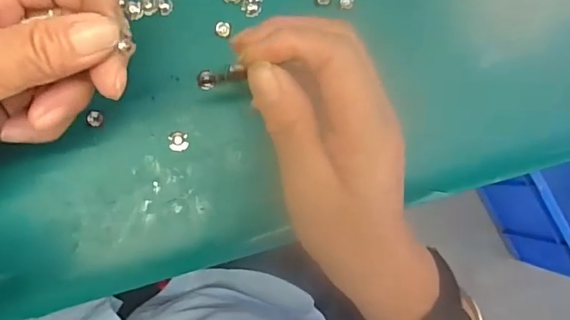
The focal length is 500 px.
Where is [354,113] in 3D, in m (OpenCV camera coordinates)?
(0.028, -0.019, 0.201)

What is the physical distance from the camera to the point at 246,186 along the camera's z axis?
27.7 centimetres

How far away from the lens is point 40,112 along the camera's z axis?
7.92 inches

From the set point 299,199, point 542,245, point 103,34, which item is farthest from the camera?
point 542,245

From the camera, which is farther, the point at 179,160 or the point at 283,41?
the point at 179,160

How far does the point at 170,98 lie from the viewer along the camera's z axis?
0.896ft

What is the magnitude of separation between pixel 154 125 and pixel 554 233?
84.0 centimetres

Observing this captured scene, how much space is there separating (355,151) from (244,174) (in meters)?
0.09

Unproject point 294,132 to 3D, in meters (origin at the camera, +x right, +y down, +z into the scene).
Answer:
(0.004, -0.011, 0.210)

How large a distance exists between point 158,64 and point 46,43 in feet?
0.30

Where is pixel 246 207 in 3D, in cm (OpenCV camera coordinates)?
(-2.1, 2.6, 27.7)

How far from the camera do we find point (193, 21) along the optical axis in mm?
277

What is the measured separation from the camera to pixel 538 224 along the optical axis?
3.036 ft

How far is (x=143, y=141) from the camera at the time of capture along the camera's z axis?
0.883 feet

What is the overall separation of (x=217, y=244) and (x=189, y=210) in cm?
2.5

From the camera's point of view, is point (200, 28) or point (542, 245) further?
point (542, 245)

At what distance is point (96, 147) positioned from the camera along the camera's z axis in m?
0.27

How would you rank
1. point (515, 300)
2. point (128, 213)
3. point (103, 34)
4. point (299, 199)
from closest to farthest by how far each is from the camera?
point (103, 34), point (299, 199), point (128, 213), point (515, 300)

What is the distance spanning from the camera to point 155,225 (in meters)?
0.27

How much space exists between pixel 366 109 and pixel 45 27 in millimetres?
126

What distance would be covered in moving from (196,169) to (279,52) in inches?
3.75

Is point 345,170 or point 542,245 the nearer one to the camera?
point 345,170

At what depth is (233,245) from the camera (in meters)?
0.28
